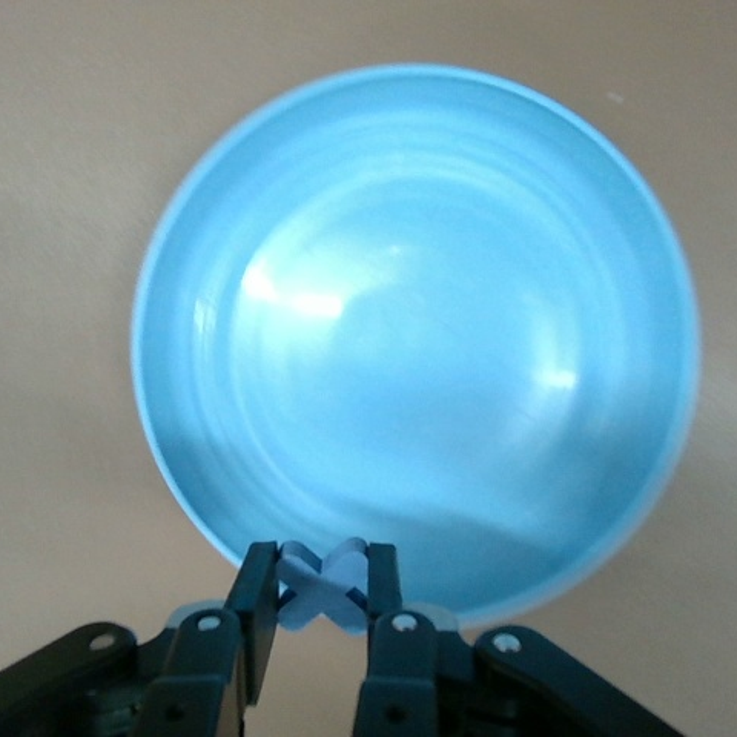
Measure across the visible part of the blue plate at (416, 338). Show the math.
True span ~ 20.0 cm
Edges: (146, 261), (691, 406)
Apparent span = sqrt((691 - 146)**2 + (406 - 261)**2) = 564 px
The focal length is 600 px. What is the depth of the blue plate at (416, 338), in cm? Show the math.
Depth = focal length * true span / apparent span = 600 * 20.0 / 564 = 21.3 cm
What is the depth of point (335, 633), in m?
0.24
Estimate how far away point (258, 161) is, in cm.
21.6
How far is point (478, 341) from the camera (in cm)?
23.0
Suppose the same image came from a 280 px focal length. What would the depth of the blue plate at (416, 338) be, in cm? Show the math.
Depth = focal length * true span / apparent span = 280 * 20.0 / 564 = 9.9 cm
